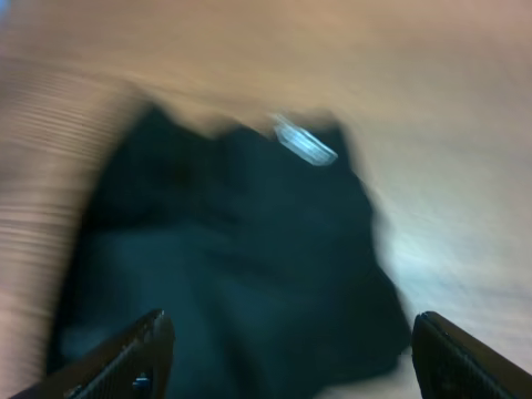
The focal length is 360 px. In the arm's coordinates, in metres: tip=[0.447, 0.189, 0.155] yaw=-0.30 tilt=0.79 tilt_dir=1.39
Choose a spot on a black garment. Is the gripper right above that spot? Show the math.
Black garment: at (224, 237)
Going straight down, the gripper lands at: (321, 331)
Error right in the image ≈ -0.073 m
Error up in the image ≈ 0.068 m
Image right, in the arm's axes = (cos(yaw), sin(yaw)) = (cos(-0.30), sin(-0.30)) = (0.955, -0.296)
Image up, in the arm's axes = (-sin(yaw), cos(yaw)) = (0.296, 0.955)
Move = error right × image right + error up × image up = -0.073 × (0.955, -0.296) + 0.068 × (0.296, 0.955) = (-0.050, 0.087) m
New position = tip + move = (0.447, 0.189) + (-0.050, 0.087) = (0.397, 0.276) m
Length of the move = √((-0.050)² + 0.087²) = 0.100 m
Lined up (within 0.02 m)? 0.100 ≥ 0.02, so no
